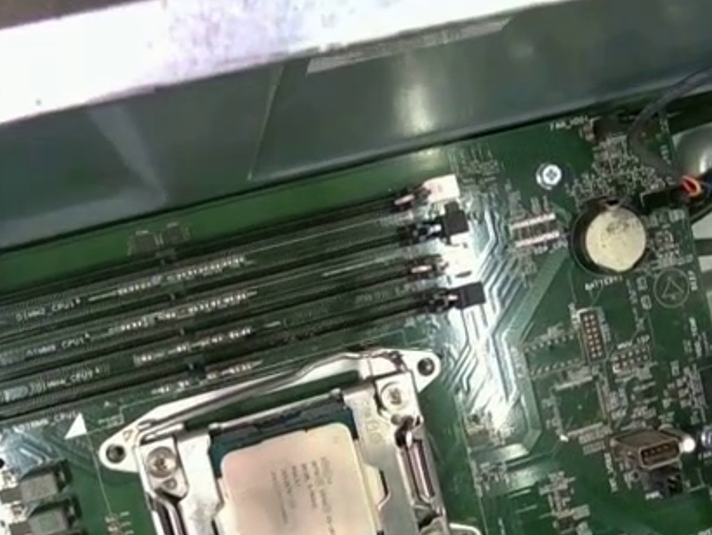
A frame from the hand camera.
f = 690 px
Pixel x=308, y=400 has a depth from the camera of 19.8 cm.
The cpu near x=304, y=499 has a depth from the camera of 19.4 cm.
Pixel x=488, y=211 has a depth from the camera of 21.6 cm.
The bright steel socket bracket near x=164, y=521 has a depth from the camera of 18.9 cm.
Pixel x=261, y=85 has a depth from the camera of 10.2 cm.
Pixel x=158, y=264 has a depth from the camera of 19.4 cm.
The estimated distance from pixel x=664, y=191 to the cpu near x=304, y=499 is 14.4 cm.
